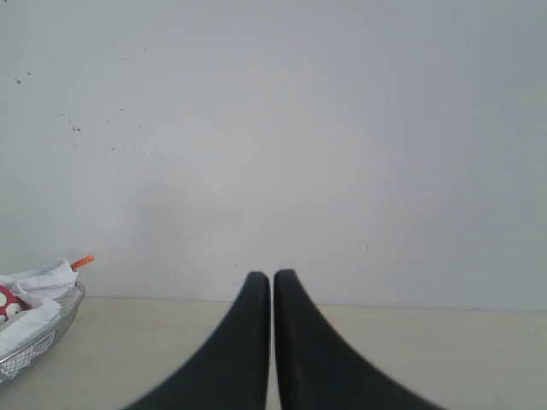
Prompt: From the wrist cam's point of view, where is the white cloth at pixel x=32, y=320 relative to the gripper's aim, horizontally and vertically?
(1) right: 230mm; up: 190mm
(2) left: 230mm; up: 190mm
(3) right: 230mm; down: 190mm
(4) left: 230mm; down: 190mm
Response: (4) left: 230mm; down: 190mm

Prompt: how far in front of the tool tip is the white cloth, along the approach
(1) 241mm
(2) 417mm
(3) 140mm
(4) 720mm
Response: (1) 241mm

